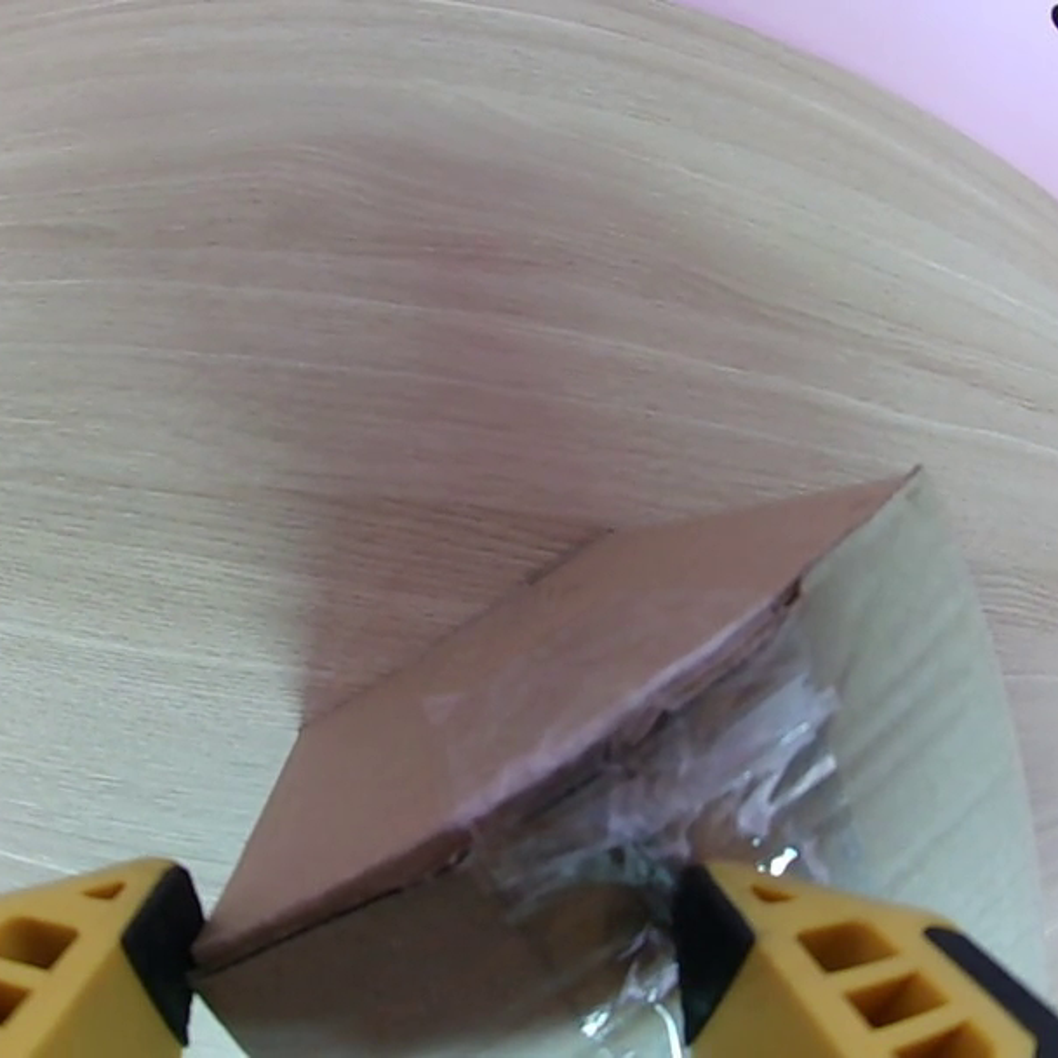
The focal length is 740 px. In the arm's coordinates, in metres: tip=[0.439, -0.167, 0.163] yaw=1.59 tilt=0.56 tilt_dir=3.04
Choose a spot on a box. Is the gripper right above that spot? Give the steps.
Box: pixel (378, 923)
Where the gripper would land: (446, 898)
Gap right in the image ≈ -0.010 m
Gap up in the image ≈ 0.002 m
Image right, in the arm's axes = (cos(yaw), sin(yaw)) = (cos(1.59), sin(1.59)) = (-0.019, 1.000)
Image up, in the arm's axes = (-sin(yaw), cos(yaw)) = (-1.000, -0.019)
Move = gap right × image right + gap up × image up = -0.010 × (-0.019, 1.000) + 0.002 × (-1.000, -0.019) = (-0.002, -0.010) m
Target = tip + move = (0.439, -0.167) + (-0.002, -0.010) = (0.437, -0.177) m
Length of the move = √((-0.002)² + (-0.010)²) = 0.010 m
Lined up (within 0.02 m)? 0.010 < 0.02, so yes
